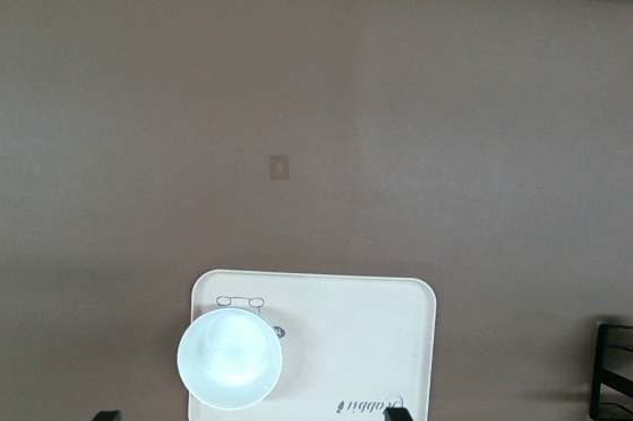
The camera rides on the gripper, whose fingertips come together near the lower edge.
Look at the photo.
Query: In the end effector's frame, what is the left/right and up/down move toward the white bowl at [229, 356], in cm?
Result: left by 5.7 cm, down by 10.1 cm
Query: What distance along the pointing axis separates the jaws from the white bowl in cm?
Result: 37.0 cm
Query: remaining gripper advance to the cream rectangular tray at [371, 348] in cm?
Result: 39.2 cm
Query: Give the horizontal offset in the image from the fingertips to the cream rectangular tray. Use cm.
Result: right by 12.2 cm
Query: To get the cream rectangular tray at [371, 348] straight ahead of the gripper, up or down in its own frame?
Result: down
